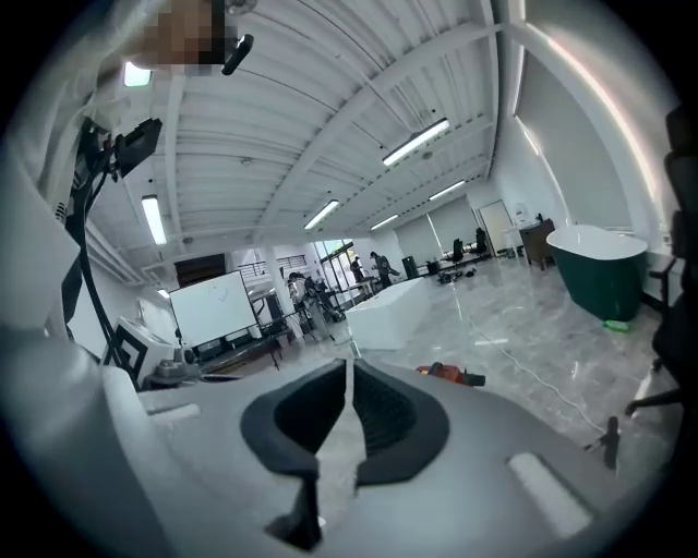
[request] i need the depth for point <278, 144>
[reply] About 5.6 ft.
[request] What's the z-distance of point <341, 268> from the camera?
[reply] That's 16.1 ft.
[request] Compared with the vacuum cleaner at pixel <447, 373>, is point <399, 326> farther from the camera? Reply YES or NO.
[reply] YES
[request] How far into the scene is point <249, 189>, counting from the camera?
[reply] Its depth is about 7.4 ft.
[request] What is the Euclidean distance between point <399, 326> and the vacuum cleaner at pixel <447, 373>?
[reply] About 4.1 ft, straight-line.
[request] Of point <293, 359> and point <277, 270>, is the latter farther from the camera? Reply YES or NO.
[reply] YES
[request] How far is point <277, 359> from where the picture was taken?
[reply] Point <277, 359> sits about 9.2 ft away.
